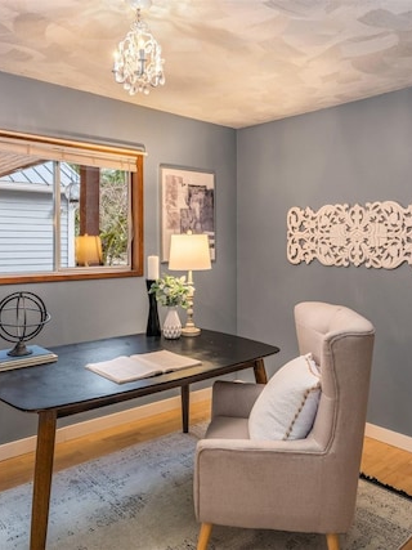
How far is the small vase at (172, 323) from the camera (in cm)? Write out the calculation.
Endpoints: (172, 306), (172, 339)
True size ~ 20.6 cm
Size in the image = 339 - 306 = 33 px
Focal length ~ 450 px
Depth = focal length * true size / size in the image = 450 * 20.6 / 33 = 280.9 cm
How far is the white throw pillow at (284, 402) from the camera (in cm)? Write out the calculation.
Endpoints: (298, 356), (298, 439)
True size ~ 33.0 cm
Size in the image = 439 - 356 = 83 px
Depth = focal length * true size / size in the image = 450 * 33.0 / 83 = 178.9 cm
